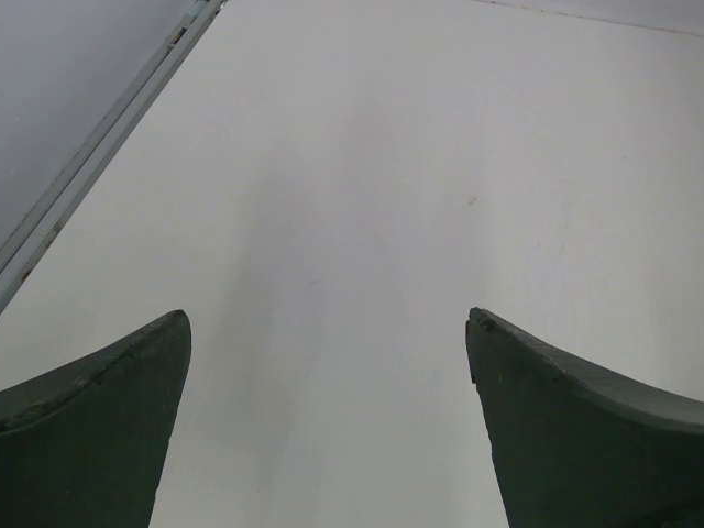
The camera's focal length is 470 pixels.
Ranking the surface at (648, 110) and the surface at (699, 268) by depth, the farther comes out as the surface at (648, 110).
The front-to-back separation from the surface at (290, 405) back to the surface at (315, 83) is 14 centimeters.
The depth at the surface at (108, 496) is 9 centimeters.
The surface at (180, 140) is at a depth of 32 centimeters.
The range from the camera to the surface at (301, 429) is 22 centimeters.
The actual distance between the surface at (648, 110) and the surface at (301, 429) is close to 35 centimeters.
Measured in 3D, the distance from the surface at (108, 496) to the surface at (290, 405) is 14 centimeters.
